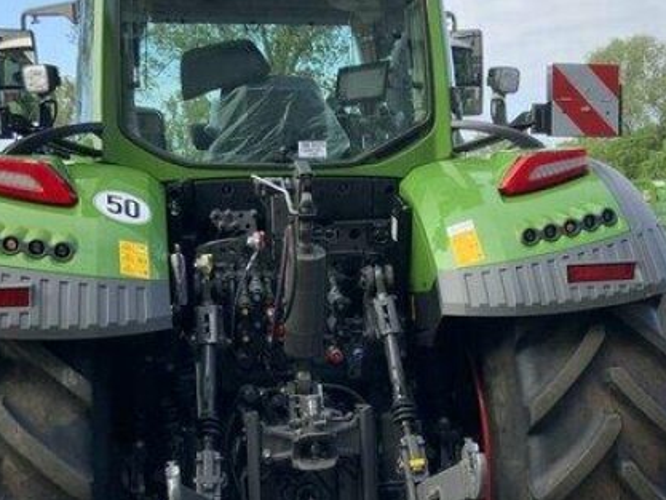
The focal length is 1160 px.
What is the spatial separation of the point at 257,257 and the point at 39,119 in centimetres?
174

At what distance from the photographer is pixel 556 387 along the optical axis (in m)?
3.30

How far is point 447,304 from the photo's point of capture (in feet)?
10.9

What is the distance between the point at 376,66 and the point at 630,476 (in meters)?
1.77

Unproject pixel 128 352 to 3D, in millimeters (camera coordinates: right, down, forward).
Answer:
(-629, 316, 3613)

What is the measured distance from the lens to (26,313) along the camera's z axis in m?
3.03

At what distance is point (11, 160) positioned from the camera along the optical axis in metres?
3.31

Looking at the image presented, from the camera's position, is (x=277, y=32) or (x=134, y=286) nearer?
(x=134, y=286)

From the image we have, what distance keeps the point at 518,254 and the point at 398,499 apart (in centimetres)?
86

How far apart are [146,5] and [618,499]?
230 centimetres

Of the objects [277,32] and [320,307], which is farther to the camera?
[277,32]

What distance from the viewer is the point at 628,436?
10.9ft

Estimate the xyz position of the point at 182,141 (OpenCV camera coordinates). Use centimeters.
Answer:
(-52, -37, 407)

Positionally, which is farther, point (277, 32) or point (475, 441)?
point (277, 32)

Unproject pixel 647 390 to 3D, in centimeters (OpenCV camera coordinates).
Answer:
(93, 42, 337)

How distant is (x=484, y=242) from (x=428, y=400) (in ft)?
2.69

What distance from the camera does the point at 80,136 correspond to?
4.17 m

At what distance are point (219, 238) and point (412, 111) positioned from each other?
87 cm

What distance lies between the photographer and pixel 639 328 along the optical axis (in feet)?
11.3

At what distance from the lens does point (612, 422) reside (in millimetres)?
3275

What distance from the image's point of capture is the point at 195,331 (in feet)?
11.8
